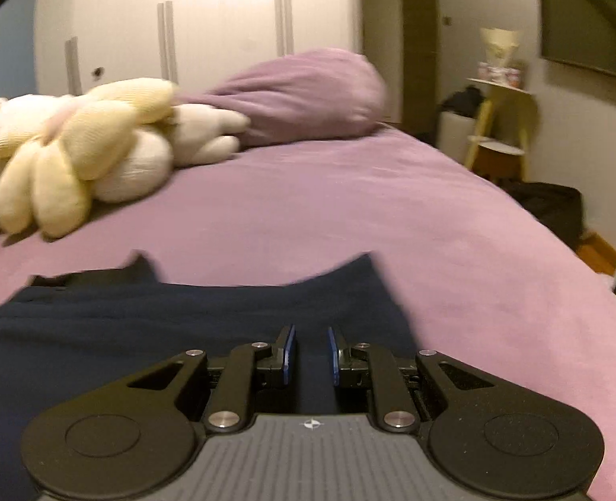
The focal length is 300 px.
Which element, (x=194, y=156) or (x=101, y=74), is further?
(x=101, y=74)

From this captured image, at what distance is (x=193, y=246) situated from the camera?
0.31 m

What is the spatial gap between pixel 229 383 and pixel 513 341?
7.84 inches

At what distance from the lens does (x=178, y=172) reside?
561 mm

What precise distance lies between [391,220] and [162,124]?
49.4 cm

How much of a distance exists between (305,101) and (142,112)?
0.36 meters

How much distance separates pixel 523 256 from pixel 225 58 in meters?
2.01

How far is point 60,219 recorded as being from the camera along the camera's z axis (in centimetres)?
39.1

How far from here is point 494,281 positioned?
0.23 metres

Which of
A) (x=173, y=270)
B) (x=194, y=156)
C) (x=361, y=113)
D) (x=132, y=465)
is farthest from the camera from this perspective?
(x=361, y=113)

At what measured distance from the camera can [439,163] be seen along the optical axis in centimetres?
49.8

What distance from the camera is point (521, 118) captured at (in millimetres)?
1423

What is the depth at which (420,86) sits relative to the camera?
2763mm

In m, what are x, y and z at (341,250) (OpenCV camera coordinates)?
(0.031, 0.000, 0.283)

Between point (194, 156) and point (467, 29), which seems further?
point (467, 29)

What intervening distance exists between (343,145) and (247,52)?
153.3 centimetres

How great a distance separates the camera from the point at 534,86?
4.170ft

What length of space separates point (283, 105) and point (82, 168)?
0.45m

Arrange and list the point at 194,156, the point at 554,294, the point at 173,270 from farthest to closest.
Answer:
the point at 194,156, the point at 173,270, the point at 554,294

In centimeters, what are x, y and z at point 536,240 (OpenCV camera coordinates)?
(27.1, -1.5, 27.7)

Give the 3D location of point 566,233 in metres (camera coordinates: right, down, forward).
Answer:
(1.301, -0.101, 1.075)

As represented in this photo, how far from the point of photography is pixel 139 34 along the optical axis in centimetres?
137.7
